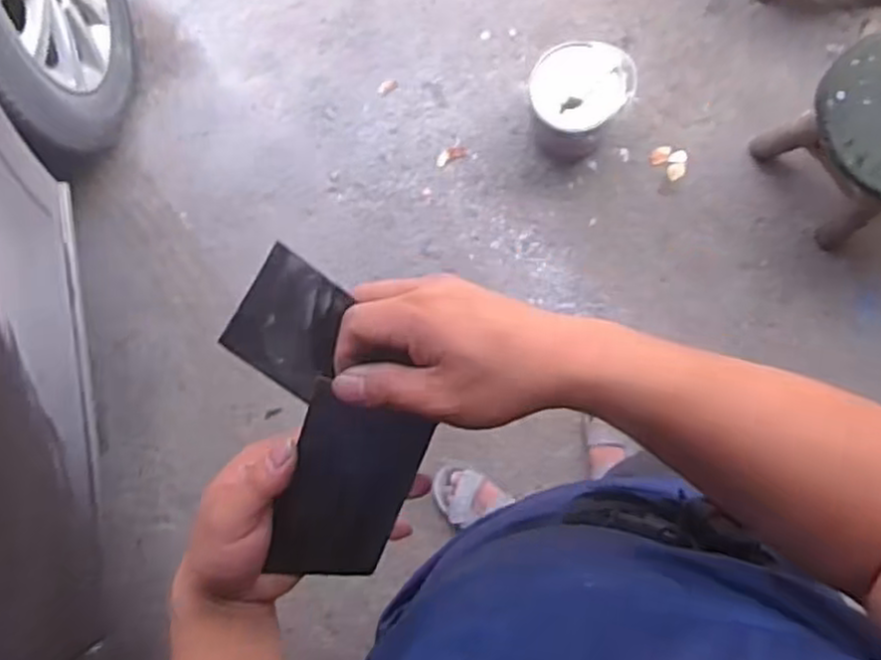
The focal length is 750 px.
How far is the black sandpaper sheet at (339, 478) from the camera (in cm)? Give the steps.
Opposite edges: (375, 408), (310, 575)
Real size ≈ 10.3 cm
Size in pixels = √((375 − 310)² + (575 − 408)²) = 179 px
Depth = focal length × real size / size in pixels = 750 × 10.3 / 179 = 43.2 cm
